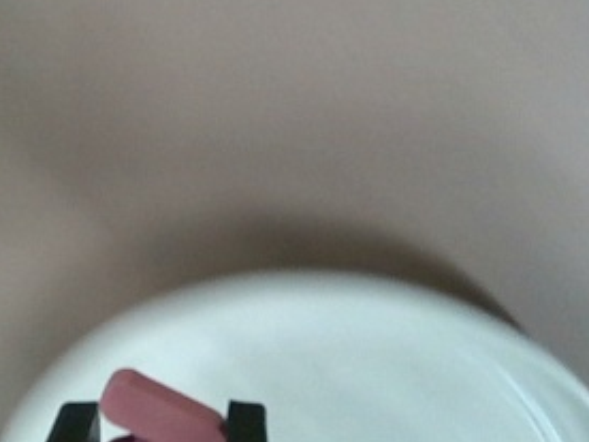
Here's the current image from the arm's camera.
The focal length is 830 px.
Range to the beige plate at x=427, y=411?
253 millimetres
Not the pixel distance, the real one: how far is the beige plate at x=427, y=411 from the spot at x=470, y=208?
63 millimetres
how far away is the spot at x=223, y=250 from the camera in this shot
241 millimetres
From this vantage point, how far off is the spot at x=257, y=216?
237 millimetres
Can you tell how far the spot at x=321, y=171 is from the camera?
232 millimetres
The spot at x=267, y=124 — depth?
227 millimetres
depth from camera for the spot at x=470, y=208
236 millimetres
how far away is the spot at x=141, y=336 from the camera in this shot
230 millimetres
